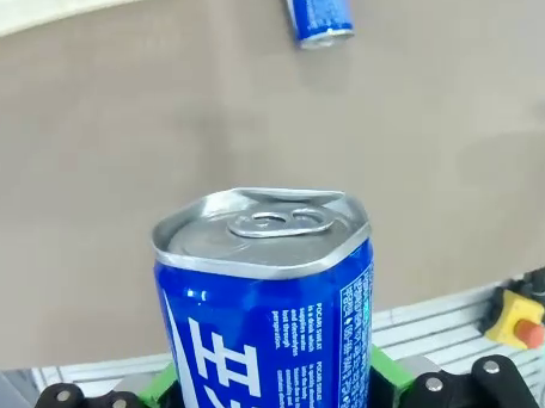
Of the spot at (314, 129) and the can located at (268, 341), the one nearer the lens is the can located at (268, 341).
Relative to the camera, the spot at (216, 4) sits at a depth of 37.6 centimeters.
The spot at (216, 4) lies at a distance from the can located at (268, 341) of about 36.6 centimeters.
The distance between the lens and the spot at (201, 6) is 37.4 centimeters.
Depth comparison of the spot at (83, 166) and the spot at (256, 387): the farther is the spot at (83, 166).
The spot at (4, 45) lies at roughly 34.9 centimeters from the camera.
